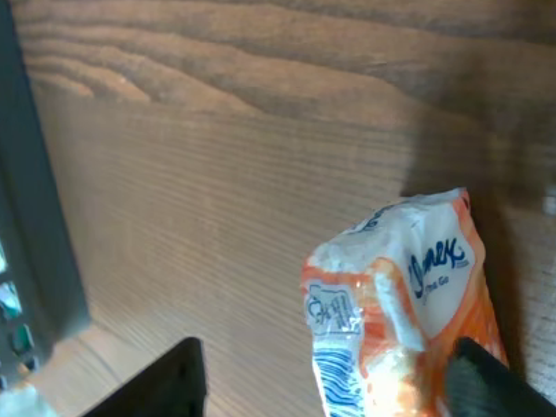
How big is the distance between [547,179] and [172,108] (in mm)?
156

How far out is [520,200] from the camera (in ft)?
0.344

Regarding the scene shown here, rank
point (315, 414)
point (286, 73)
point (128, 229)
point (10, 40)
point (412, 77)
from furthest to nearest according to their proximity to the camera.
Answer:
point (10, 40), point (128, 229), point (315, 414), point (286, 73), point (412, 77)

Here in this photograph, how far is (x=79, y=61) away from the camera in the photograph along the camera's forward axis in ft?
0.839

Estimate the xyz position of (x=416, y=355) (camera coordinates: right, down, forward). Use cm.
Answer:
(2.7, 2.9, 8.6)

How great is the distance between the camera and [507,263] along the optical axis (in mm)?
112

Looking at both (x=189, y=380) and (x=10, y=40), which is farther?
(x=10, y=40)

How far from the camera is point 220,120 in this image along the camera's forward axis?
18.1cm

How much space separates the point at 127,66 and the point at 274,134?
101 millimetres

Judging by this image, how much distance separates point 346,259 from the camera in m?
0.093

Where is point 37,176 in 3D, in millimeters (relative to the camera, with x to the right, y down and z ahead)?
(-171, -23, 338)

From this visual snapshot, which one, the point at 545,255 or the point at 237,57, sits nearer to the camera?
the point at 545,255

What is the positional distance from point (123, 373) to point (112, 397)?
0.341m

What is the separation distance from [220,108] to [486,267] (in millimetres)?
115

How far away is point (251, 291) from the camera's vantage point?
205 mm

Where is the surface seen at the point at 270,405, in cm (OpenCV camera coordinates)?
(-0.3, 9.8, 22.5)

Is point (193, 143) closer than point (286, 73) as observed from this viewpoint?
No

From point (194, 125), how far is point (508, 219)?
13.3 centimetres

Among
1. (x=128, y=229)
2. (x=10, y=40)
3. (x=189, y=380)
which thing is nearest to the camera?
(x=189, y=380)

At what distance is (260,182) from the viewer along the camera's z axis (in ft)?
0.576

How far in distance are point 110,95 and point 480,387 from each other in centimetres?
22.6

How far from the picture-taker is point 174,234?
0.785 ft

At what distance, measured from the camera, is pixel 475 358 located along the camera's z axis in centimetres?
7.8
